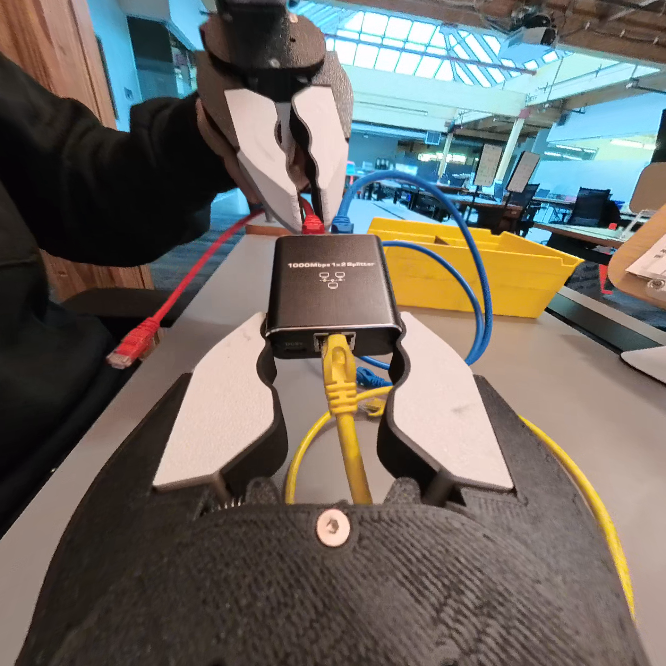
I want to know how far the spot at [367, 392] is from the camera.
The depth of the spot at [367, 392] is 225 millimetres.
How much farther off is the spot at [154, 22] than the spot at [82, 434]?
From the viewpoint, the spot at [154, 22] is farther than the spot at [82, 434] by approximately 3670 millimetres.
Out of the spot at [47, 133] and the spot at [32, 375], which one is the farther away?
Ranking the spot at [47, 133] and the spot at [32, 375] by depth, the farther comes out as the spot at [47, 133].
what depth is the spot at [290, 83] at
The scene depth at the spot at [290, 83] is 174 millimetres.
What is the distance between the camera and the spot at [486, 18]?
Measured from the camera, the spot at [486, 18] is 4009 millimetres away.
How much distance lies between the spot at [367, 392] and the spot at [486, 18], point to point?
The distance of the spot at [367, 392] from the spot at [486, 18] is about 6315 millimetres.
